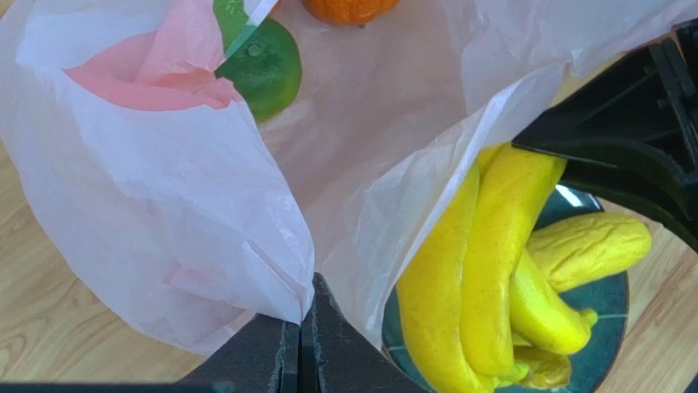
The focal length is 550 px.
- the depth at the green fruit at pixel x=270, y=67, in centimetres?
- Somewhere near 37.7 cm.
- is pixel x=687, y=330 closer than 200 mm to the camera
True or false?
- false
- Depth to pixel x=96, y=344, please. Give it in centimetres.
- Around 35.2 cm.
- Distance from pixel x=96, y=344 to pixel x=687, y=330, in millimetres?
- Around 470 mm, point to point.
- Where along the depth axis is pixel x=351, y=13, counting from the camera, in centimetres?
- Estimated at 41.5 cm.
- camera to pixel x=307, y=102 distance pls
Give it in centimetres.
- Pixel x=307, y=102 sits about 42.8 cm away.
